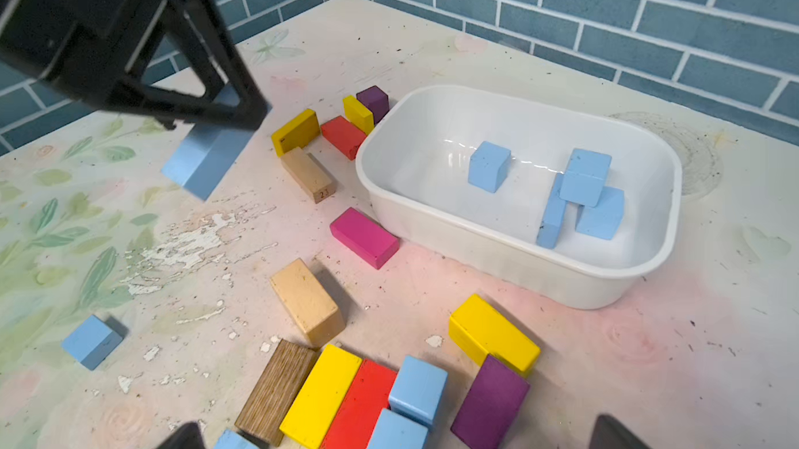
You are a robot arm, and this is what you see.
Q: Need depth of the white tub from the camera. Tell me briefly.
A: 28.1 cm or so.
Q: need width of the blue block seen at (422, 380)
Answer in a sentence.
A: I'd put it at 3.0 cm.
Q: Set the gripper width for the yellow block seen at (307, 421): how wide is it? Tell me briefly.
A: Probably around 2.9 cm.
